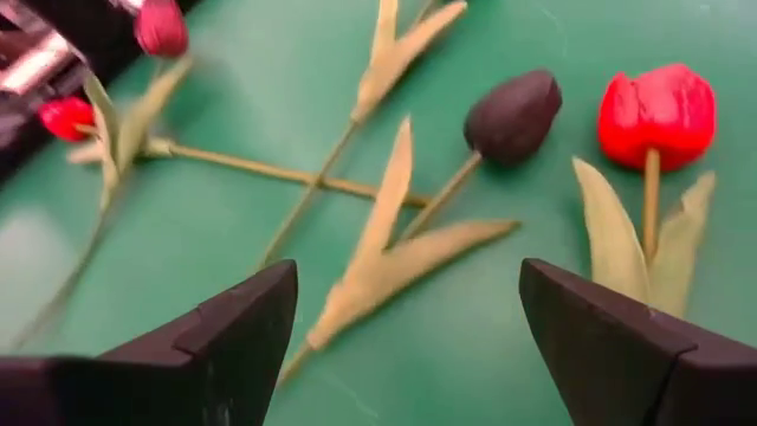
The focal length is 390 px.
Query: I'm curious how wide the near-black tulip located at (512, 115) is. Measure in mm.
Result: Around 42 mm across.
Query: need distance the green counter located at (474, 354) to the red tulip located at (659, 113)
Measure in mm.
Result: ~116 mm
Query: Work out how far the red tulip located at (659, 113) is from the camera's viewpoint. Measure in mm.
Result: Approximately 145 mm.
